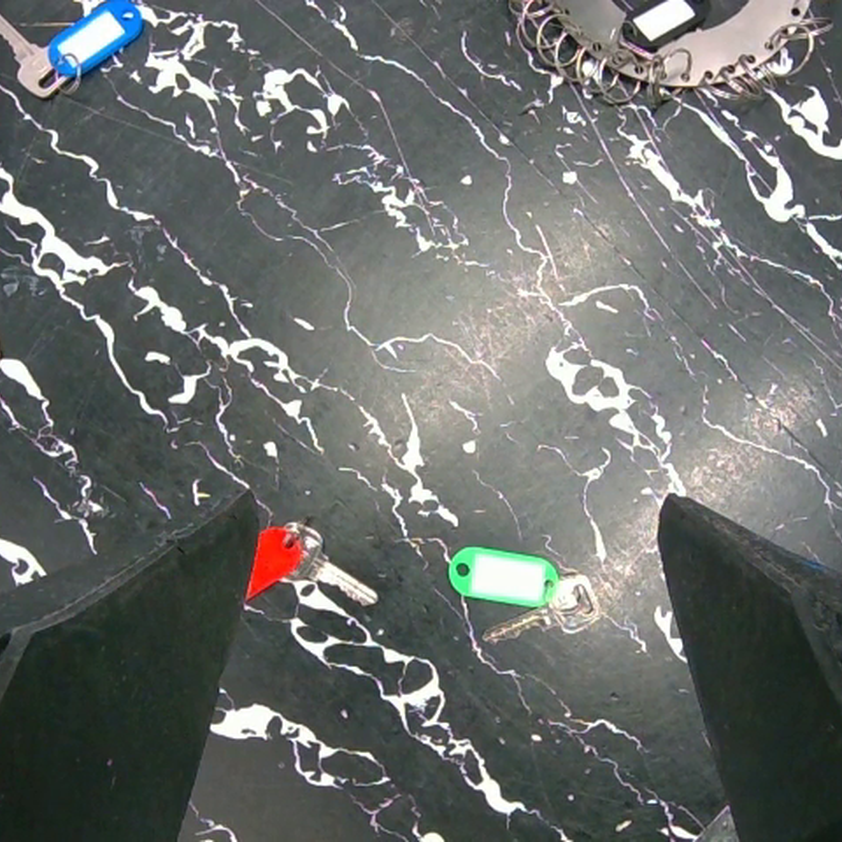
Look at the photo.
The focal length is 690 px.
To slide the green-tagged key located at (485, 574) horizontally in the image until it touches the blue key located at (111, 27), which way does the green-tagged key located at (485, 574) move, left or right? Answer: left
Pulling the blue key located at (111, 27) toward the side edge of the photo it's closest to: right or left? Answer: left
